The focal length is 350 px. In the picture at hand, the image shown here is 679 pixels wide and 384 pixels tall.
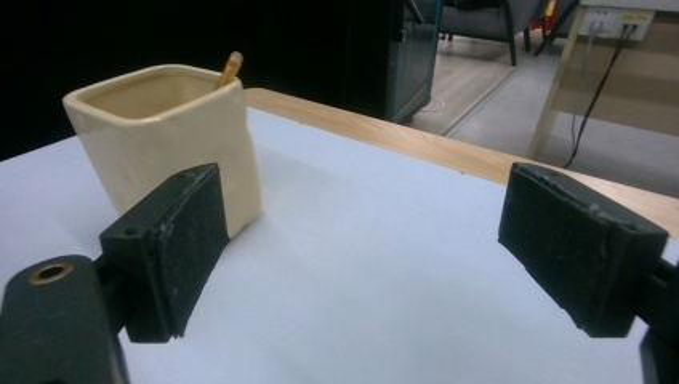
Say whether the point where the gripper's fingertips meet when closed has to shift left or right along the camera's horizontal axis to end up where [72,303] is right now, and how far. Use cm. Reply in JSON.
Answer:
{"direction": "left", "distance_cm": 5.1}

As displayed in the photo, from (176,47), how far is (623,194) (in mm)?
1271

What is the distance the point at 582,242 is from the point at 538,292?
6.64 inches

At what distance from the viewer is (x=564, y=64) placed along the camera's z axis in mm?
1216

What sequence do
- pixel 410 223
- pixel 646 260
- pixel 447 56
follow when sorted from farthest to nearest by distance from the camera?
pixel 447 56 → pixel 410 223 → pixel 646 260

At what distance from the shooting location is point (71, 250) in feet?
0.841

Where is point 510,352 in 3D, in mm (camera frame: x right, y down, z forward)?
(93, 87, 187)

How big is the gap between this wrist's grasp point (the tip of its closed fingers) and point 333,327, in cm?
11.3

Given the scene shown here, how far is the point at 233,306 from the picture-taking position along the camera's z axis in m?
0.214

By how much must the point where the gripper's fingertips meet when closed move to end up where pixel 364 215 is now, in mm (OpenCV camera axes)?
(12, 10, 170)

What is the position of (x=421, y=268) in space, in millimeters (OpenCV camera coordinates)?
(57, 51, 236)

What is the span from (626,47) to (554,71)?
6.341 ft

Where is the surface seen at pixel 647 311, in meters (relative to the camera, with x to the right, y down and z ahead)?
(0.061, 0.023, 0.068)

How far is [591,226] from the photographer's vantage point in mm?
73

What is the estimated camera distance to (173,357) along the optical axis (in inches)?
7.41

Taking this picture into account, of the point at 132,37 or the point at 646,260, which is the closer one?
the point at 646,260

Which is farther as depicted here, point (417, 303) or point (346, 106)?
point (346, 106)

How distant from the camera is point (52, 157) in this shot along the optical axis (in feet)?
1.234

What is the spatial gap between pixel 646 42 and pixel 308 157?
1265mm

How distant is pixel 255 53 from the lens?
1402mm

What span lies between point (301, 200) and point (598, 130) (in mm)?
2257

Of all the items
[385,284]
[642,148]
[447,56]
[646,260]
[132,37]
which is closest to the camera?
[646,260]

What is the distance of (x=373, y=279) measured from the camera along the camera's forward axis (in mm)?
229

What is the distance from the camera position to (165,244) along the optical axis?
0.069 metres

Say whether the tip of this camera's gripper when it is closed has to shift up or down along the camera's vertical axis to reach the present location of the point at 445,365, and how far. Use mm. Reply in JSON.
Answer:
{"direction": "down", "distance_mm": 83}

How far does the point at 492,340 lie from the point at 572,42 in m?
1.349

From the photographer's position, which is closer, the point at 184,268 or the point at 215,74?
the point at 184,268
